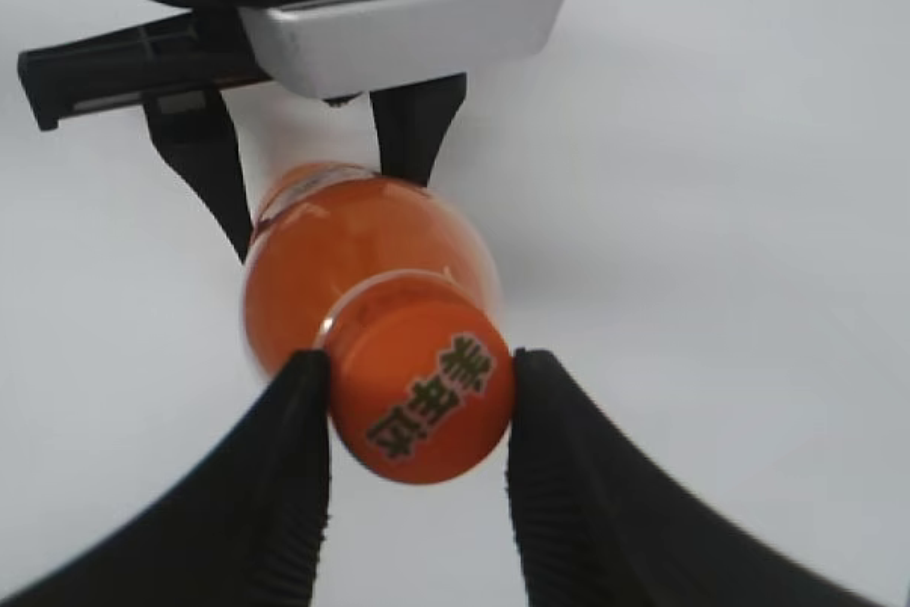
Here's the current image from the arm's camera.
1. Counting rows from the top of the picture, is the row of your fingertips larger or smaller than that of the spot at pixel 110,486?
smaller
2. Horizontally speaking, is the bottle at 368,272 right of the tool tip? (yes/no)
no
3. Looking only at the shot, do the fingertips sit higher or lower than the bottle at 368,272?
lower
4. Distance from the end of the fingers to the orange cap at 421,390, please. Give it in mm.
~6 millimeters
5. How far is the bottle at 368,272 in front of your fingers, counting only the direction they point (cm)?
~3.2 centimeters
